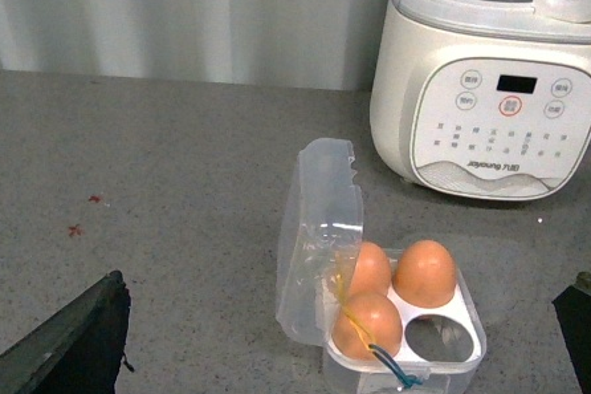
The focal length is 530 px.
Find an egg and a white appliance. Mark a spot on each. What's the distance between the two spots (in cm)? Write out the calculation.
Egg: pixel (424, 275), depth: about 34.4 cm
White appliance: pixel (496, 56), depth: about 41.6 cm
Gap across the image: about 17.6 cm
Depth gap = 41.6 - 34.4 = 7.2 cm
Distance = sqrt(gap across the image^2 + depth gap^2) = sqrt(17.6^2 + 7.2^2) = 19.0 cm
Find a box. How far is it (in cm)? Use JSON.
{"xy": [443, 350], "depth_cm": 32.4}
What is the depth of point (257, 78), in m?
0.705
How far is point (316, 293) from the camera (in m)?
0.300
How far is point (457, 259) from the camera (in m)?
0.450
